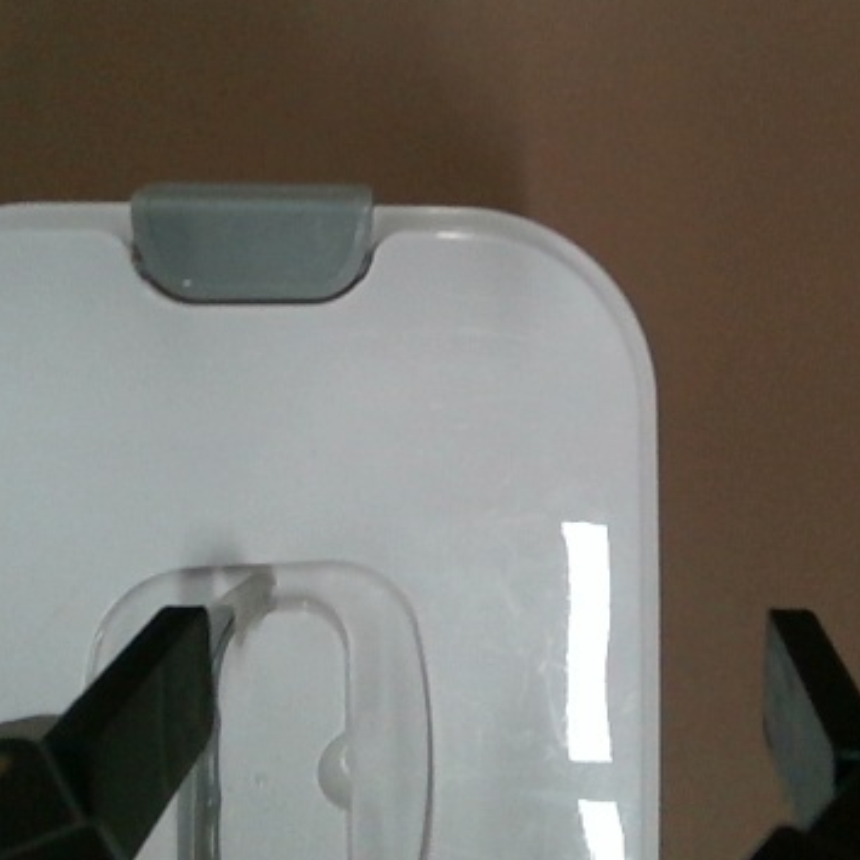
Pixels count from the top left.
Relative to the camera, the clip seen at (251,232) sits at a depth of 26 cm.
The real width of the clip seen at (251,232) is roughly 3 cm.
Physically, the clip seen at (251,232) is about 6 cm in length.
